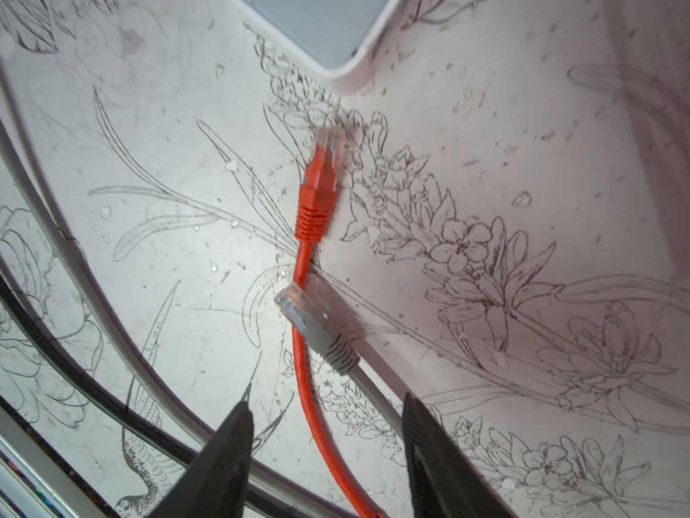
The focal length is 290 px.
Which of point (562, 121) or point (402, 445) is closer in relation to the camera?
point (562, 121)

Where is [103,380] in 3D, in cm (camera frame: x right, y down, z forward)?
(-14.2, 6.7, 16.4)

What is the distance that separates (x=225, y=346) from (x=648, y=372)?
182mm

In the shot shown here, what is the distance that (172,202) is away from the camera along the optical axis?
135 mm

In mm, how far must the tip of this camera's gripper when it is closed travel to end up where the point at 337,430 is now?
62

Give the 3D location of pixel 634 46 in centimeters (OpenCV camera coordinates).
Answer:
(9.6, -6.6, 10.3)

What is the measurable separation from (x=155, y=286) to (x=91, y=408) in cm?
9.5

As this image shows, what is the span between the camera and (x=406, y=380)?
138 millimetres

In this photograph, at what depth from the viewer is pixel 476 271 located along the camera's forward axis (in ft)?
0.407

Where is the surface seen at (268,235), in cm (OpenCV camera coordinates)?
(-3.6, -1.0, 13.2)

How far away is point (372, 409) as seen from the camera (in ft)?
0.470

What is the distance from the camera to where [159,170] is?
0.436 feet

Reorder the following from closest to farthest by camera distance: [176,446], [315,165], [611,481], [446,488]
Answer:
[446,488] → [315,165] → [611,481] → [176,446]

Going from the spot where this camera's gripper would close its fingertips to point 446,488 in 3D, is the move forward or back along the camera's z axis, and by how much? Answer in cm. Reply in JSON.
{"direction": "back", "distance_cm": 2.8}

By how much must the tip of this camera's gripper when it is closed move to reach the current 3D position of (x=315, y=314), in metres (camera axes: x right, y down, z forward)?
(-0.005, -0.026, 0.029)

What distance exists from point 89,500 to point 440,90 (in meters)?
0.318

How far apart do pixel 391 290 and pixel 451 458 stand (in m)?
0.066

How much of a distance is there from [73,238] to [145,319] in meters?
0.056

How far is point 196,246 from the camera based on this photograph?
13.8cm

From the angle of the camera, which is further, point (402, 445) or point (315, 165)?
point (402, 445)

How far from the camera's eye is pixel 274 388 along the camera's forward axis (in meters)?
0.148

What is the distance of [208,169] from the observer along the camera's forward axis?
13.0 cm

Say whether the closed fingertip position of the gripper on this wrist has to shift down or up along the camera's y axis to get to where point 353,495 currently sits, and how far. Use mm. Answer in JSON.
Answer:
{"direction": "down", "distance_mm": 64}

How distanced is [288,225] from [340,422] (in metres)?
0.095

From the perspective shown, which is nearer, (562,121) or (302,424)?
(562,121)

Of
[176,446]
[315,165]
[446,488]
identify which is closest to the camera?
[446,488]

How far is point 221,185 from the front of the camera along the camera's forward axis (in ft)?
0.428
